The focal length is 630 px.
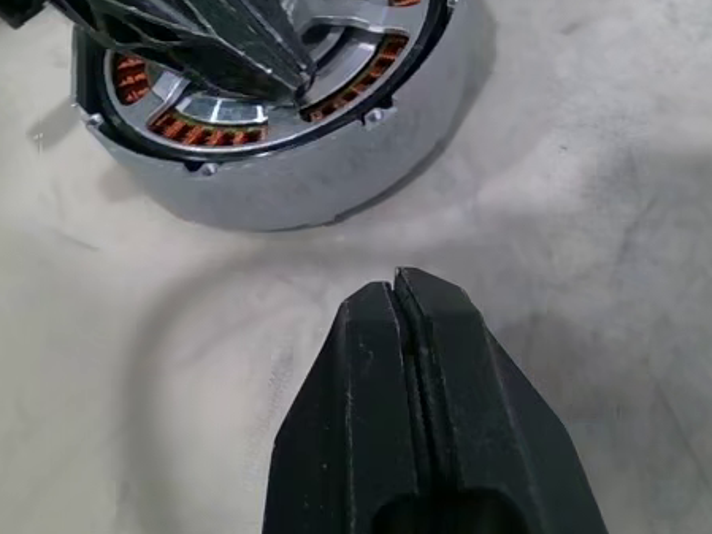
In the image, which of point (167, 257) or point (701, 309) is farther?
point (167, 257)

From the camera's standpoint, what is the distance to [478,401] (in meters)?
0.066

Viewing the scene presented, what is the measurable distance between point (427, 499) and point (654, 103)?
0.136m

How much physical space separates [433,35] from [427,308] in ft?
0.300

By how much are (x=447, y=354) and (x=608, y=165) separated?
4.08 inches

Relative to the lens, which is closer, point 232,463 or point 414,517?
point 414,517

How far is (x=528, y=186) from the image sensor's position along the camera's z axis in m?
0.157

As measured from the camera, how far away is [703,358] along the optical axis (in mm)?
128

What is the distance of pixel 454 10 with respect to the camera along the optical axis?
146 millimetres

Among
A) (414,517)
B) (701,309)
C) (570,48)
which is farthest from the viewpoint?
(570,48)

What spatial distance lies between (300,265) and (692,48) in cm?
11.7

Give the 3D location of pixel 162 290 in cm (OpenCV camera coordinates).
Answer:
(-5.3, 0.6, 17.0)

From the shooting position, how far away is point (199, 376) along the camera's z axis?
0.156 m

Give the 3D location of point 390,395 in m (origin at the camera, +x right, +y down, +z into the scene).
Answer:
(0.004, 0.014, 0.067)

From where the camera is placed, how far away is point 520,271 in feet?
0.478

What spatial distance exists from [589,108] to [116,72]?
0.404 feet

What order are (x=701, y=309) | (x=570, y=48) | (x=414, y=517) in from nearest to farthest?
(x=414, y=517)
(x=701, y=309)
(x=570, y=48)

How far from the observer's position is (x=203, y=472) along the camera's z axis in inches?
5.69

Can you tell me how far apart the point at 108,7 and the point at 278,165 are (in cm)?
4.7

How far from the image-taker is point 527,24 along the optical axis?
180mm

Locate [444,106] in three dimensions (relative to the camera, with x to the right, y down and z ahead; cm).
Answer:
(2.2, -3.9, 15.4)

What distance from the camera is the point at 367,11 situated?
0.487ft

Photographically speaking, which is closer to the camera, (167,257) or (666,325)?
(666,325)
